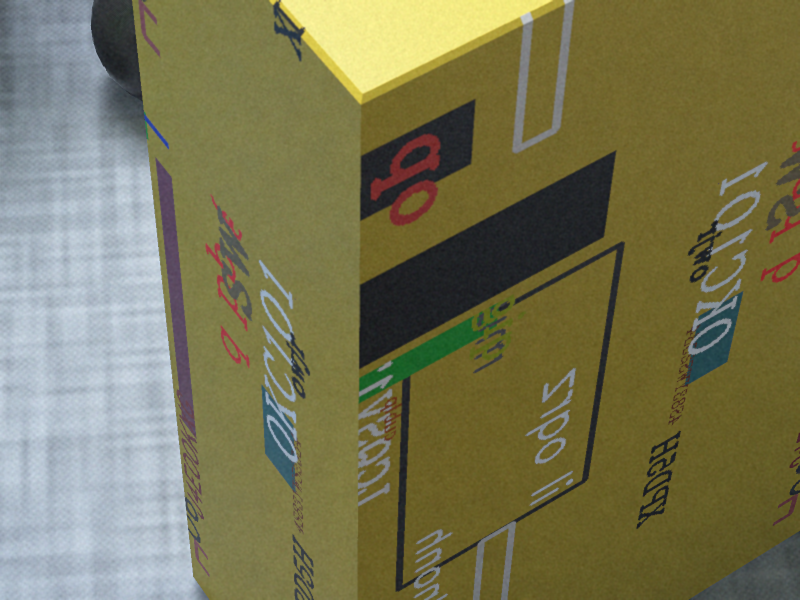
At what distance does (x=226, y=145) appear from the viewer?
33.4cm

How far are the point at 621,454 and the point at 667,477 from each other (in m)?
0.02

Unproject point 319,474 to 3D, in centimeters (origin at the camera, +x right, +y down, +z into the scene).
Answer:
(-1.3, 2.8, 36.8)

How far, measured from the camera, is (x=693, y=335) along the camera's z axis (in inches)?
15.24

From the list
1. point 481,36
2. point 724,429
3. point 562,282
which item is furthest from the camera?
point 724,429

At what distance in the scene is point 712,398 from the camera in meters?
0.41

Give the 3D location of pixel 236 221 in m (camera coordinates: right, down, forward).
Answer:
(-0.024, -0.012, 0.346)

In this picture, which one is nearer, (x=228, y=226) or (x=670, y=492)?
(x=228, y=226)

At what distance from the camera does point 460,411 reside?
357mm

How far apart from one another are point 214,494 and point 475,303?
0.11m

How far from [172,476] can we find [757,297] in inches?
6.02

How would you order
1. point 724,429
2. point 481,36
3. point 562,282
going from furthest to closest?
point 724,429
point 562,282
point 481,36

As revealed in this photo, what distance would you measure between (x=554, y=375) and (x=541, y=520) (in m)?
0.04

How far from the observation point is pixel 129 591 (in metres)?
0.47

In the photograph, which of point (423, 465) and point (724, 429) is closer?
point (423, 465)

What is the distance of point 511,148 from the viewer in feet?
1.02

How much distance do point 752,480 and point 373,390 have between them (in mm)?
136

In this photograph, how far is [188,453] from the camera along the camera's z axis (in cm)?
43.3

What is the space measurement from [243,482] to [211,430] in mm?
11

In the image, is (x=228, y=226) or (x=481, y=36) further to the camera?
(x=228, y=226)

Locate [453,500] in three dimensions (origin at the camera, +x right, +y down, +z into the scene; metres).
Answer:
(0.009, 0.033, 0.377)

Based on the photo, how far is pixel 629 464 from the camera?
0.41 metres

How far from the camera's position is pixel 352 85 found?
0.28 m
